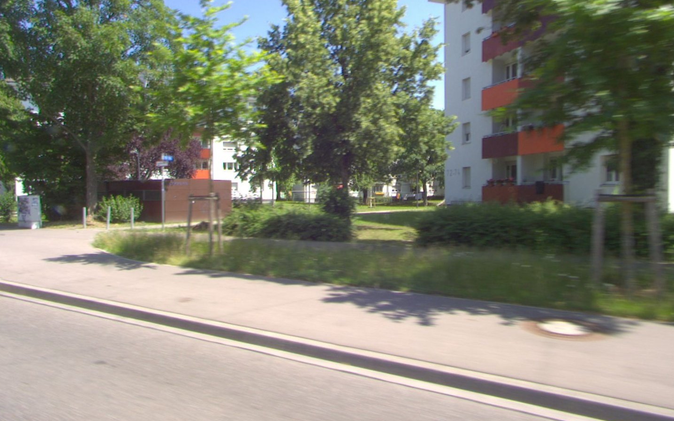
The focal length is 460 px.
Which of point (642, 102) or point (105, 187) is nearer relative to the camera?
point (642, 102)

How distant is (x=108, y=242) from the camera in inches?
484

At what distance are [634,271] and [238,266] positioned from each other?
6273 millimetres

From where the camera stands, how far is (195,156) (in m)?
37.7

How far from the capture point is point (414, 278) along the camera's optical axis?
702 cm

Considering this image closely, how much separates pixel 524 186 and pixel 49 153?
76.2 ft

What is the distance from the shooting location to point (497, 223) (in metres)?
10.7

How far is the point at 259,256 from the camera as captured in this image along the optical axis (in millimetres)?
9087

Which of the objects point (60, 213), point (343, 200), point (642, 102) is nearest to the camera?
point (642, 102)

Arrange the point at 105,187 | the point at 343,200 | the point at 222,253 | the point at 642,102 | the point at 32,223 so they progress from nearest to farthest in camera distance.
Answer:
the point at 642,102
the point at 222,253
the point at 343,200
the point at 32,223
the point at 105,187

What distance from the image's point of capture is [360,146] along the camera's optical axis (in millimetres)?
15911

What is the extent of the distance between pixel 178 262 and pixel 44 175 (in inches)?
615

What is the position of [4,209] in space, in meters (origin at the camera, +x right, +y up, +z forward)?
(-19.45, 0.04, 27.08)

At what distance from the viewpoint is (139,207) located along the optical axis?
23052 mm

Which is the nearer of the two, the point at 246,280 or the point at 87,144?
the point at 246,280

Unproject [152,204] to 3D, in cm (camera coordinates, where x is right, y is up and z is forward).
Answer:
(-968, 32, 2425)

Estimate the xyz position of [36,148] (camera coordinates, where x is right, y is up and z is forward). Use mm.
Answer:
(-13739, 2726, 21074)

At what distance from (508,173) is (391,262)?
21020mm

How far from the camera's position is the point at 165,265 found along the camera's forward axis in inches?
365

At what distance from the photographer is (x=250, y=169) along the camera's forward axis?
18470 mm

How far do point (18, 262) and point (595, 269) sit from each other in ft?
35.5

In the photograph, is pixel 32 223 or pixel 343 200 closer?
pixel 343 200

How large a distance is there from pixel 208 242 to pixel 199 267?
1.94 m
